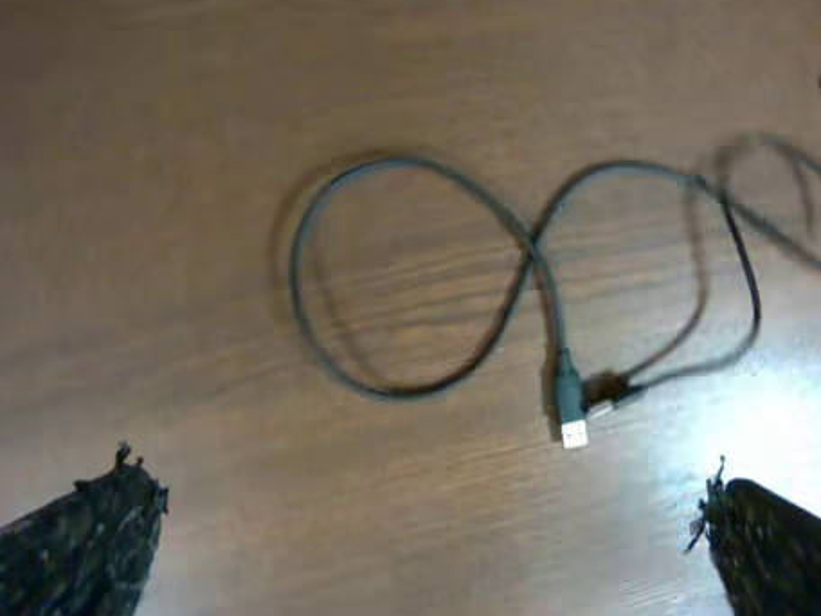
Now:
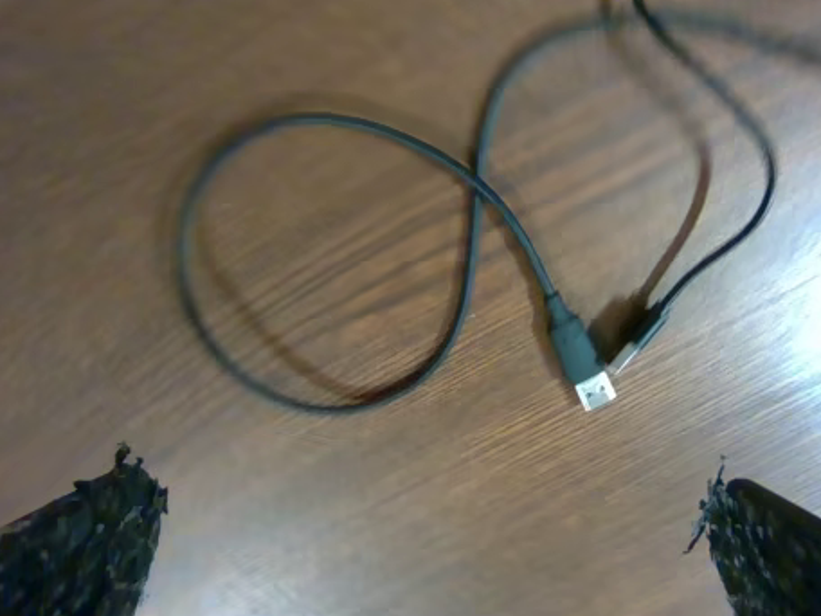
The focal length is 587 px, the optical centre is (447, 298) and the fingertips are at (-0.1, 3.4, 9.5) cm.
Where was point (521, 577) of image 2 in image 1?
[472, 575]
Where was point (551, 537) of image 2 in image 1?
[505, 546]
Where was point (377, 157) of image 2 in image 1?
[466, 210]
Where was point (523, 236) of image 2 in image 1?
[556, 302]
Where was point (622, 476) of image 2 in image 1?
[572, 508]
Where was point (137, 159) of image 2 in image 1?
[282, 153]
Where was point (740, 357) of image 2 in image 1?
[681, 438]
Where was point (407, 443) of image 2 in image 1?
[417, 438]
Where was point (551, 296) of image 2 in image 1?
[563, 351]
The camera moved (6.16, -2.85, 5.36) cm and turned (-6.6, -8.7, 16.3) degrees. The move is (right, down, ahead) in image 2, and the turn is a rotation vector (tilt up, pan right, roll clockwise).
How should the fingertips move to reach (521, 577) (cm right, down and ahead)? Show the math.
Same point in image 1: (472, 575)
Lens distortion: small
Corrected for the turn = (472, 575) rotated by (6.6, 8.7, -16.3) degrees = (625, 473)
Shift in x = 625 − 521 = 104 px
Pixels from centre = 625 − 447 = 178 px
Depth = (focal length × move right − pixels from centre × move ahead) / shift = (587 × 6.16 − 178 × 5.36) / 104 = (3615.92 − 954.08) / 104 = 2661.84 / 104 = 25.6 cm
Right of the camera = (x − centre x) × depth / focal length = (521 − 447) × 25.6 / 587 = 3.2 cm
Down from the camera = (y − centre y) × depth / focal length = (577 − 298) × 25.6 / 587 = 12.2 cm
Offset = (right, down, depth) − fingertips = (3.2, 12.2, 25.6) − (-0.1, 3.4, 9.5) = (3.3, 8.8, 16.1) cm
Would the fingertips close on that exact spot? no
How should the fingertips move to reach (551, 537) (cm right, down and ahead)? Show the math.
Same point in image 1: (505, 546)
Lens distortion: small
Corrected for the turn = (505, 546) rotated by (6.6, 8.7, -16.3) degrees = (650, 439)
Shift in x = 650 − 551 = 99 px
Pixels from centre = 650 − 447 = 203 px
Depth = (focal length × move right − pixels from centre × move ahead) / shift = (587 × 6.16 − 203 × 5.36) / 99 = (3615.92 − 1088.08) / 99 = 2527.84 / 99 = 25.5 cm
Right of the camera = (x − centre x) × depth / focal length = (551 − 447) × 25.5 / 587 = 4.5 cm
Down from the camera = (y − centre y) × depth / focal length = (537 − 298) × 25.5 / 587 = 10.4 cm
Offset = (right, down, depth) − fingertips = (4.5, 10.4, 25.5) − (-0.1, 3.4, 9.5) = (4.6, 7.0, 16.0) cm
Would the fingertips close on that exact spot? no
